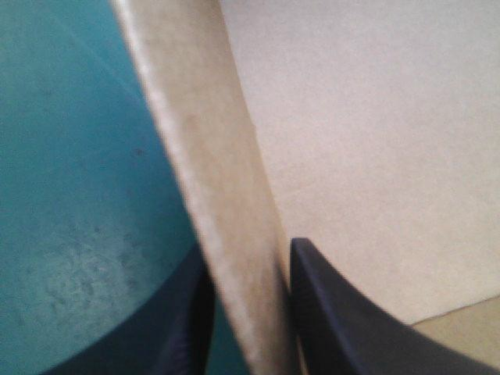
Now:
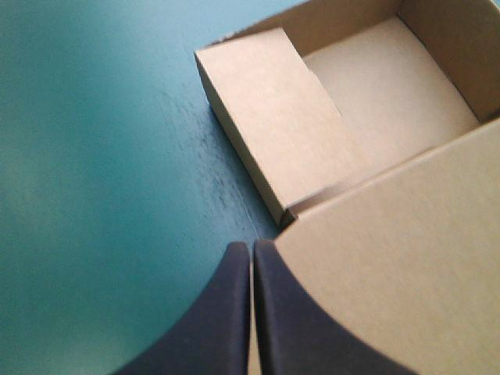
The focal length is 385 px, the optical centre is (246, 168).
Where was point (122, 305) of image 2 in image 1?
out of view
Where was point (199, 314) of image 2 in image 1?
on the gripper
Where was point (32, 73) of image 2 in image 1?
out of view
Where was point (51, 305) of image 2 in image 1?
out of view
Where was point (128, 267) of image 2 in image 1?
out of view
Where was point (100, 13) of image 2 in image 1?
out of view
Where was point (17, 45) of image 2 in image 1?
out of view
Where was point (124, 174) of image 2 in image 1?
out of view
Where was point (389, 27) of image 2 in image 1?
out of view
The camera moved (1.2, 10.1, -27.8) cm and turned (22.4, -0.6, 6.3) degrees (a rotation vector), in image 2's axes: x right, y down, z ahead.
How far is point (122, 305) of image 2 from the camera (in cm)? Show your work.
Match in image 1: out of view, so can't triangulate
Estimated depth ≈ 39.2 cm
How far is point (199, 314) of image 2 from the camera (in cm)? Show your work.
Match in image 1: it moves with the camera, so can't triangulate
Estimated depth ≈ 7.8 cm
